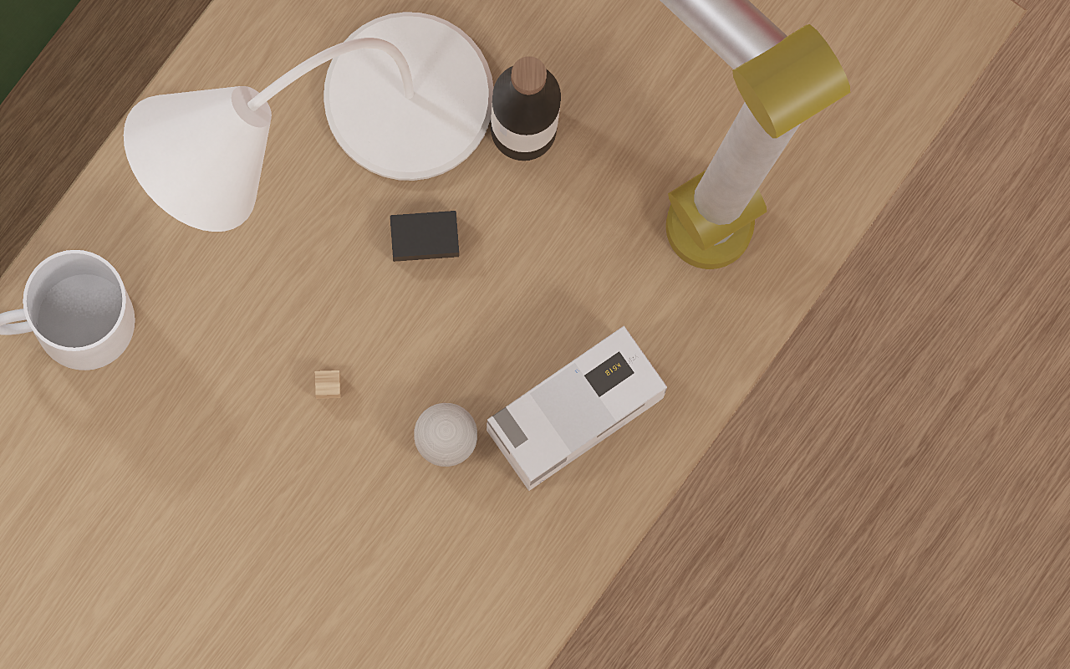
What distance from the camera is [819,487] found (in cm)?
467.8

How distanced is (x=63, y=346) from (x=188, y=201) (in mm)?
264

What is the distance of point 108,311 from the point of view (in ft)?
12.596

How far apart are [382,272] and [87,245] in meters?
0.267

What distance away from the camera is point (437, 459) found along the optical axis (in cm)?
378.7

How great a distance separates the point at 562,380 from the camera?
376.8 cm

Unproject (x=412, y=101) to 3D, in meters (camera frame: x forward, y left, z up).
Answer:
(3.861, 0.111, 0.210)

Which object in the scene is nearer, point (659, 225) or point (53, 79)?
point (659, 225)

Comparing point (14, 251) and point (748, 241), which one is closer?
point (748, 241)

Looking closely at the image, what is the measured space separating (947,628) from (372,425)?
3.426 feet

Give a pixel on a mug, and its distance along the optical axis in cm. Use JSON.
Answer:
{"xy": [75, 310], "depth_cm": 383.9}

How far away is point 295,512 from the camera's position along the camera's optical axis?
3819mm

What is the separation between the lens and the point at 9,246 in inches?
185.03

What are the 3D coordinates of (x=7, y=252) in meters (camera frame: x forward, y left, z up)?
(4.699, 0.579, 0.090)

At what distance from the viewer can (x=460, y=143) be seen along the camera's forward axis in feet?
12.651

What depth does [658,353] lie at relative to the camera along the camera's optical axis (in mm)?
3849

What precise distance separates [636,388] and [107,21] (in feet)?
3.909

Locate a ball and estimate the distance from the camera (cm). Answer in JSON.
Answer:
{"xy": [445, 434], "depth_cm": 377.6}

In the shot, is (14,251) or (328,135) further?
(14,251)
